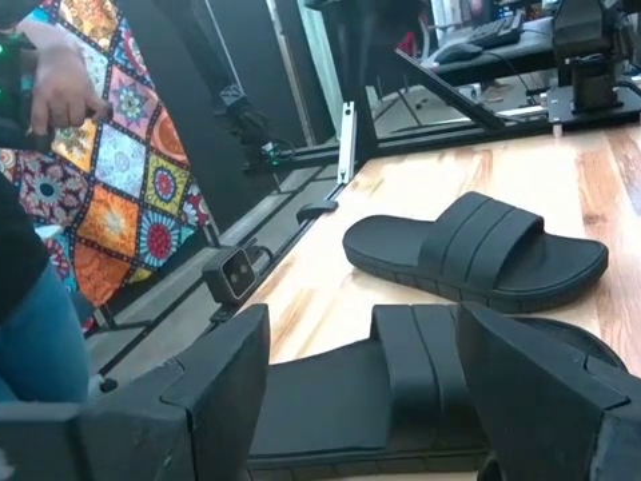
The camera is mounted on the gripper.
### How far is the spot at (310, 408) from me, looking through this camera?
Approx. 26.8 cm.

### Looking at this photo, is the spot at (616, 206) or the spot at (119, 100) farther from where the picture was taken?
The spot at (119, 100).

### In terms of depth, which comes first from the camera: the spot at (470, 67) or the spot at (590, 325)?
The spot at (590, 325).

